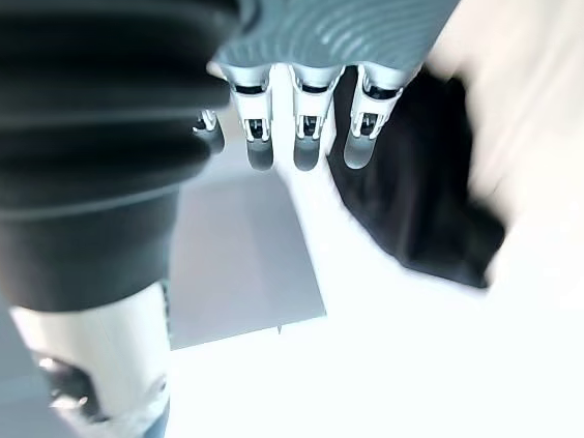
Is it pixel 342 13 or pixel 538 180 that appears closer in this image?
pixel 342 13

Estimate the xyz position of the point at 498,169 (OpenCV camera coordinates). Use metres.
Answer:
(0.258, -0.062, 0.400)

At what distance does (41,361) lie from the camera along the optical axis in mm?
73

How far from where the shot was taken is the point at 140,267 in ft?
0.233

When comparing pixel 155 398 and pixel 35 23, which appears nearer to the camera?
pixel 35 23

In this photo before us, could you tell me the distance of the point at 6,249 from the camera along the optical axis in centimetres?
6.0

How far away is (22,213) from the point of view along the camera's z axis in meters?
0.055

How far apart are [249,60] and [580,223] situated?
1.273 ft

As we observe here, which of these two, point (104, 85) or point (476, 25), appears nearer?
point (104, 85)

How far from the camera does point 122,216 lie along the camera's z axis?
6.4cm

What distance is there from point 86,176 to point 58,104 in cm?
1.2

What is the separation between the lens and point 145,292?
7.5 centimetres

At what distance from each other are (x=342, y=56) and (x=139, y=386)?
0.101 meters

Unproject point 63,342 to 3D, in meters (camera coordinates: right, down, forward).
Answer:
(-0.053, 0.029, 0.070)

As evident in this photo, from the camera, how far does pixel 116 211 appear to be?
6.2 cm

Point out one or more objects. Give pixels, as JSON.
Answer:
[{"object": "black cloth", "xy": [419, 197]}]

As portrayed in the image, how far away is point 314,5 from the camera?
0.064 meters

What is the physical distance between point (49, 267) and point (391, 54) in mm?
91
